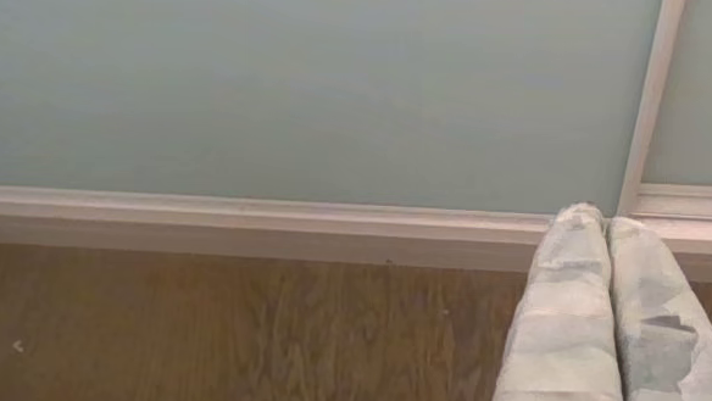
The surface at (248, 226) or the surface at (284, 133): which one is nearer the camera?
surface at (284, 133)
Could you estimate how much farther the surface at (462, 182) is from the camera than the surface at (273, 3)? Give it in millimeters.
158
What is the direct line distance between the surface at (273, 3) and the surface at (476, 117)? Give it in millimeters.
177
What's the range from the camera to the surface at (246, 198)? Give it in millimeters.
811
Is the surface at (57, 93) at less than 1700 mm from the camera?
yes
